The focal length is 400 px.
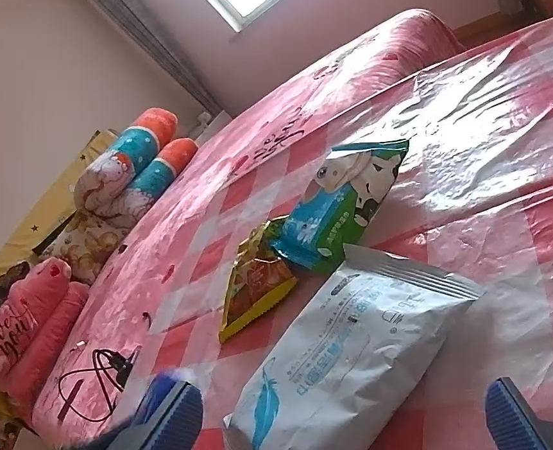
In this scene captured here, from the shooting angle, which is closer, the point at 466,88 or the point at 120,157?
the point at 466,88

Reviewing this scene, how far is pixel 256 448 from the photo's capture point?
158mm

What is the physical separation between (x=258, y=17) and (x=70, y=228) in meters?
1.853

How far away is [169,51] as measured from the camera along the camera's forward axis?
2858 millimetres

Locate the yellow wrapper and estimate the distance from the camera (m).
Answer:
[255, 285], 0.272 m

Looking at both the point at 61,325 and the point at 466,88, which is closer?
the point at 466,88

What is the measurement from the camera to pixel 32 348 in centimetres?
142.5

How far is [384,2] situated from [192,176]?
163.1cm

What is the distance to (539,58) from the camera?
0.253m

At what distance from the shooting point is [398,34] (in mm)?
1115

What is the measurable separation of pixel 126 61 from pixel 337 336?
3.344m

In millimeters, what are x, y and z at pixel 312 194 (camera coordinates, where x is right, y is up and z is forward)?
(25, 21, 280)

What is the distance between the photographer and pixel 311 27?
8.147ft

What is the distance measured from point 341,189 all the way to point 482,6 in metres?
2.441

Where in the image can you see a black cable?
(101,375)

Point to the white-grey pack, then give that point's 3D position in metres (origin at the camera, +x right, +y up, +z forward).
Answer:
[345, 368], at (0.029, -0.062, 0.161)

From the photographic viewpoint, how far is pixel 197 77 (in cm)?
300.4

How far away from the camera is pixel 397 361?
146 mm

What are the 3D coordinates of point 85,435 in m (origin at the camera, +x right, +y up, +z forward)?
(-0.429, -0.416, 0.682)

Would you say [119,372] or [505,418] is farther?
[119,372]
